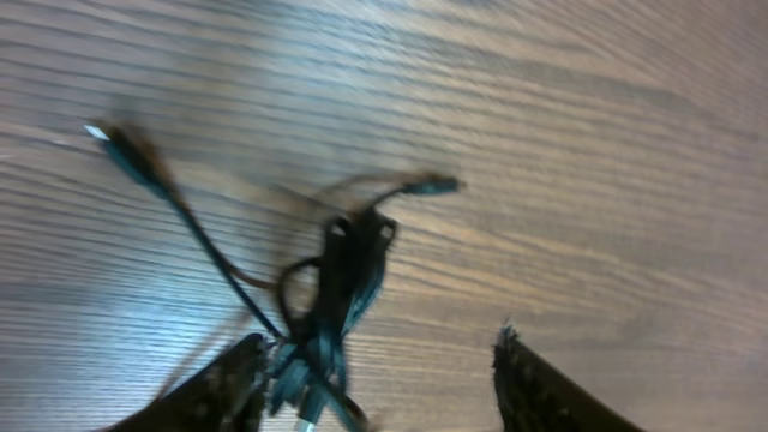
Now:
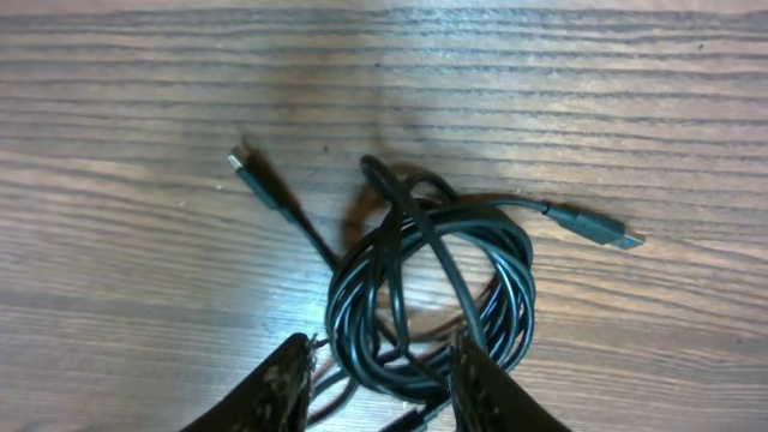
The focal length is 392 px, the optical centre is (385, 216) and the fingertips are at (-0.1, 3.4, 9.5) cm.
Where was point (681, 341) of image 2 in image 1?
[493, 317]
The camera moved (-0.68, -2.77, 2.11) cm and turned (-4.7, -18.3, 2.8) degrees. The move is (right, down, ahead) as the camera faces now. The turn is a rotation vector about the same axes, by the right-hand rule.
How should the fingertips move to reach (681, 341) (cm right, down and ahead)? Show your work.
Same point in image 1: (493, 317)
Lens distortion: small
With the camera's turn undone = (493, 317) rotated by (4.7, 18.3, -2.8) degrees = (648, 287)
Parallax in y = 287 - 341 = -54 px
Pixels from centre = 287 - 216 = 71 px
Depth = (focal length * move down - pixels from centre * move ahead) / parallax = (392 * (-2.77) - 71 * 2.11) / (-54) = (-1085.84 - 149.81) / (-54) = -1235.65 / (-54) = 22.9 cm
Right of the camera: about 17.5 cm
Down from the camera: about 7.4 cm
Offset = (right, down, depth) - fingertips = (17.5, 7.4, 22.9) - (-0.1, 3.4, 9.5) = (17.6, 4.0, 13.4) cm
If I closed now, would that point be between the fingertips? no
